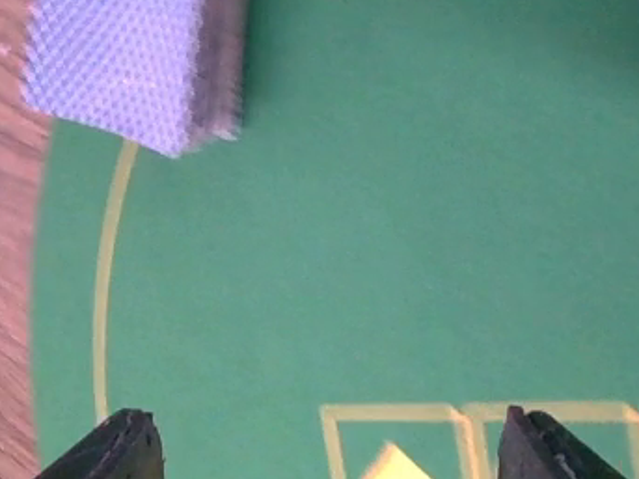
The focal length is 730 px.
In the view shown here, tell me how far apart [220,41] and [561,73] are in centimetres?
9.2

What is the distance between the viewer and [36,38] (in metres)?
0.215

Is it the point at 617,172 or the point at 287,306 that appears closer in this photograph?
the point at 617,172

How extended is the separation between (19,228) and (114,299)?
0.055 m

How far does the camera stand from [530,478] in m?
0.090

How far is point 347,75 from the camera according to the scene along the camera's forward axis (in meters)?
0.203

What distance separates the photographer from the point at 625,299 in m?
0.177

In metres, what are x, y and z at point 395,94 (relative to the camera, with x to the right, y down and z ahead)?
(0.021, -0.040, 0.197)

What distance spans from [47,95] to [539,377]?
162mm

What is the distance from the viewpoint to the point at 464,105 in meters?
0.189

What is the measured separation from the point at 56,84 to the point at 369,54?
3.72 inches

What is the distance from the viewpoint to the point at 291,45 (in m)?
0.210

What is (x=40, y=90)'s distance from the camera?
0.219m

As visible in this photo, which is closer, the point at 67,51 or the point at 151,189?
the point at 67,51

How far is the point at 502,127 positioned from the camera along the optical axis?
18.5 centimetres

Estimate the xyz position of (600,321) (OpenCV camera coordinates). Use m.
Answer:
(0.069, 0.020, 0.180)

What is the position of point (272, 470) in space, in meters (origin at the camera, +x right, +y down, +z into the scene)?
(-0.015, 0.073, 0.235)

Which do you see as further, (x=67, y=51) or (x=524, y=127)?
(x=67, y=51)

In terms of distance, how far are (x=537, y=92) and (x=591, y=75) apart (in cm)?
1.3

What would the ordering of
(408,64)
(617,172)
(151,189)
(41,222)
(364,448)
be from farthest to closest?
(41,222)
(151,189)
(364,448)
(408,64)
(617,172)

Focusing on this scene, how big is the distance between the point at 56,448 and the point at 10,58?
15.0 centimetres

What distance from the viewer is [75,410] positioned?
276 millimetres

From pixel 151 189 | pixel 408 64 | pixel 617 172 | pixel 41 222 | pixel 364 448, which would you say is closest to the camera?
pixel 617 172
